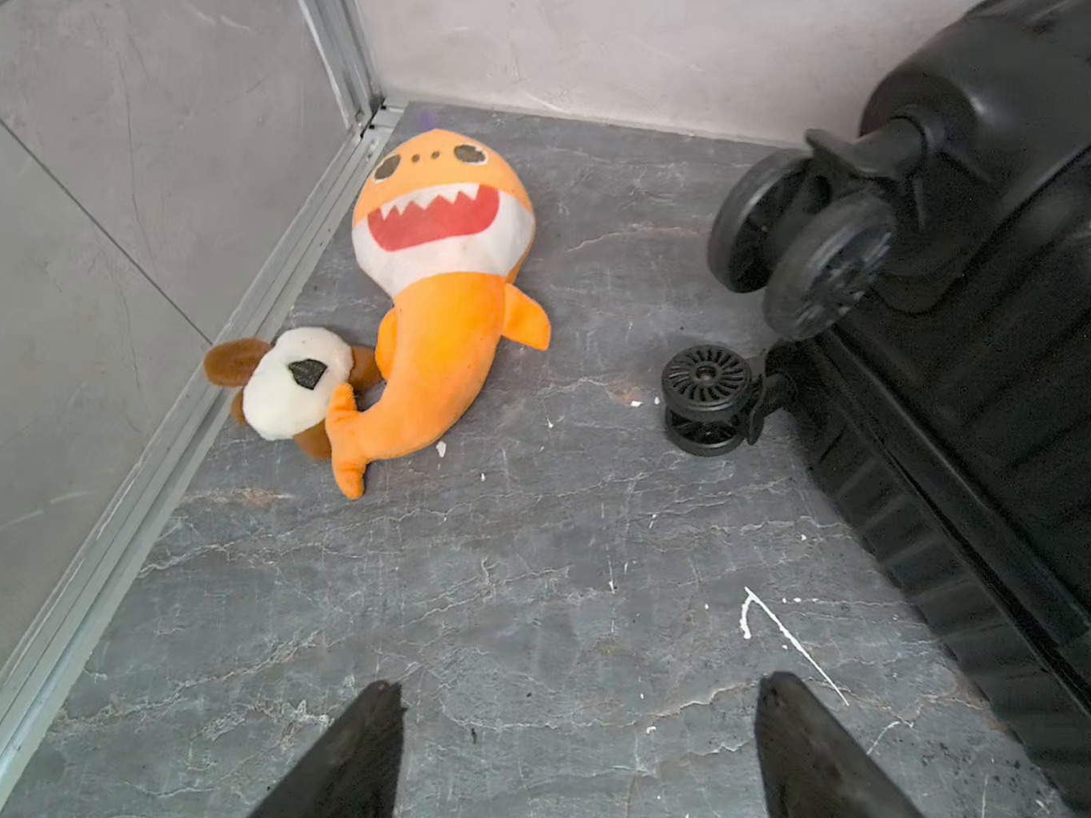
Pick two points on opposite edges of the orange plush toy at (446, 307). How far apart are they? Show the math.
Actual span ≈ 18.5 cm
Edge pixels: (428, 445), (470, 139)
Apparent span = sqrt((470 - 428)^2 + (445 - 139)^2) = 309 px
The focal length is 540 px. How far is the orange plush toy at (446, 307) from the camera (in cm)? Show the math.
Distance = focal length * actual span / apparent span = 540 * 18.5 / 309 = 32.3 cm
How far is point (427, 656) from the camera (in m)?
0.291
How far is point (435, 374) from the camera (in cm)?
31.5
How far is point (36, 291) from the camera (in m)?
0.316
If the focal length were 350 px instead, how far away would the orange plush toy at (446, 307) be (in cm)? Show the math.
Distance = focal length * actual span / apparent span = 350 * 18.5 / 309 = 21.0 cm
